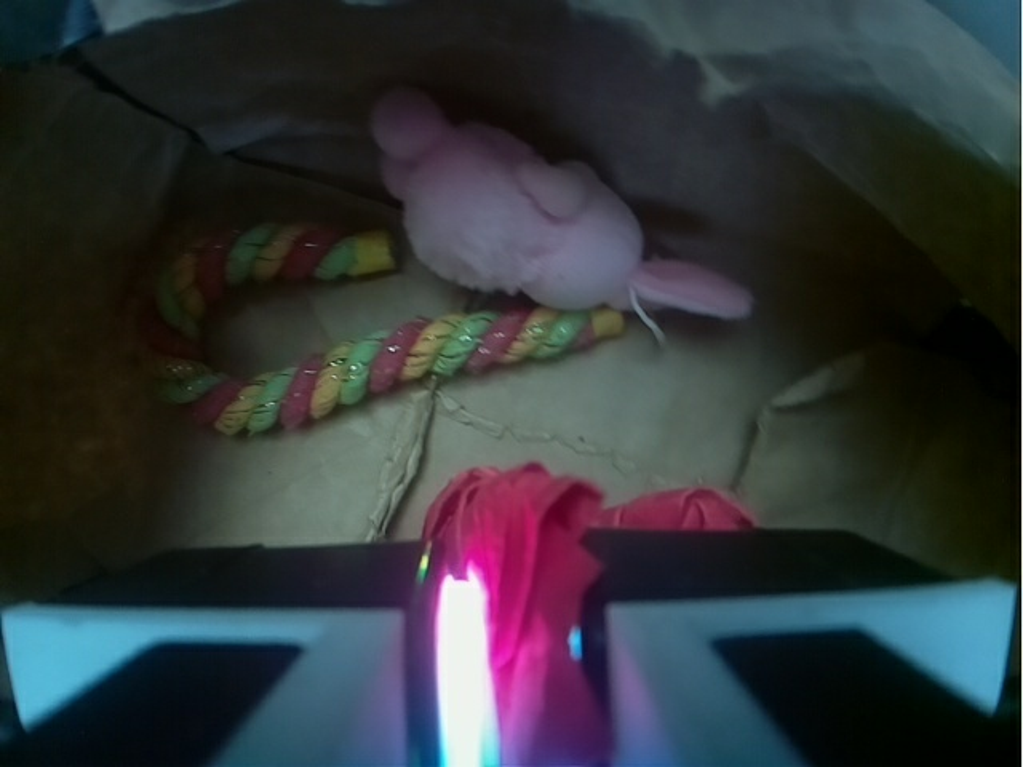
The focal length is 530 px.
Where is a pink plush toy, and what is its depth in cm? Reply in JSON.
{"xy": [499, 219], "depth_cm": 12.5}
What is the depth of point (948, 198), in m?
0.09
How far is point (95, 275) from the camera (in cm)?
14.9
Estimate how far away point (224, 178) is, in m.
0.18
